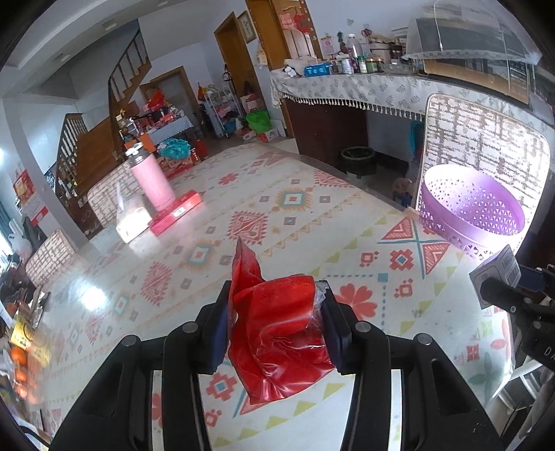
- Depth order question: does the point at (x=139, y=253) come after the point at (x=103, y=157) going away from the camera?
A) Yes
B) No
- B
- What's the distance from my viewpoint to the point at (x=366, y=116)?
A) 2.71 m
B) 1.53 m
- B
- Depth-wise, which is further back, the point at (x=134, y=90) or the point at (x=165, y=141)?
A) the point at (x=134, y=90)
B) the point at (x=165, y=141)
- A
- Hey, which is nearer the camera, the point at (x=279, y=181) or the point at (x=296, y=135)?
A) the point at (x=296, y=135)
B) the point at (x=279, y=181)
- B
